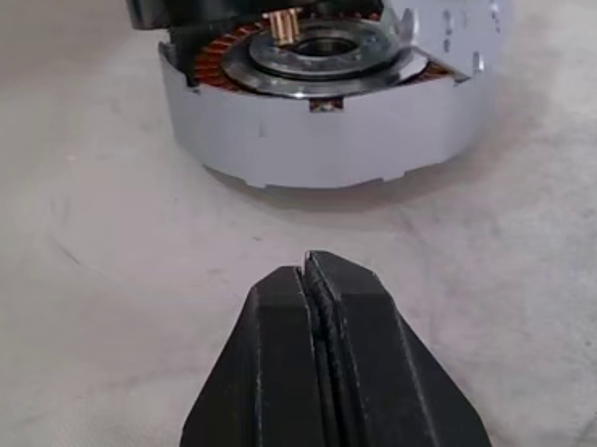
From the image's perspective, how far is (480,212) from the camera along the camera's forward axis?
6.57 inches

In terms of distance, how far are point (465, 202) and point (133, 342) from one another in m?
0.09

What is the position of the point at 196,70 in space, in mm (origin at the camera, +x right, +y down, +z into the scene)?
(-27, -41, 168)

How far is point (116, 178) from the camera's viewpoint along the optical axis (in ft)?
0.64

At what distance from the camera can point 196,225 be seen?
17.5 centimetres

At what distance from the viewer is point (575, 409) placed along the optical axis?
12.4cm

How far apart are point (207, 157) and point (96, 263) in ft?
0.14

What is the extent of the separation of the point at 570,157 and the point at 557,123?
0.053 feet

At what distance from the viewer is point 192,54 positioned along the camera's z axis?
0.17 metres

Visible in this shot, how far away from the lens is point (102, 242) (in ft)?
0.57

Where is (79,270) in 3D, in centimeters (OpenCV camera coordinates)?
(-5.8, 1.2, 16.6)

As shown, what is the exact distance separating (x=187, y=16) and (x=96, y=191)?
0.07 metres

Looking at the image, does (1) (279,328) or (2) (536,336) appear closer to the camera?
(1) (279,328)

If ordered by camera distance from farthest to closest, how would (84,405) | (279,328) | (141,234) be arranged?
(141,234), (84,405), (279,328)

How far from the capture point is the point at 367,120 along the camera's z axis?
6.02 inches

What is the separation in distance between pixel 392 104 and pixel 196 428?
104mm

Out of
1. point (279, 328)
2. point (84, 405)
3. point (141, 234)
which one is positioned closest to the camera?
point (279, 328)

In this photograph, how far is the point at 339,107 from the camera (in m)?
0.15

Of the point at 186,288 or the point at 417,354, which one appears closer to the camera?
the point at 417,354

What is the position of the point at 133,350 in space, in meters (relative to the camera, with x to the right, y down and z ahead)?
(-0.038, 0.029, 0.145)

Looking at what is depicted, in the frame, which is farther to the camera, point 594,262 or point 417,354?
point 594,262

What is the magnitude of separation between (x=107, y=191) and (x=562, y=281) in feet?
0.41

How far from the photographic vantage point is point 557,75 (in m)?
0.21
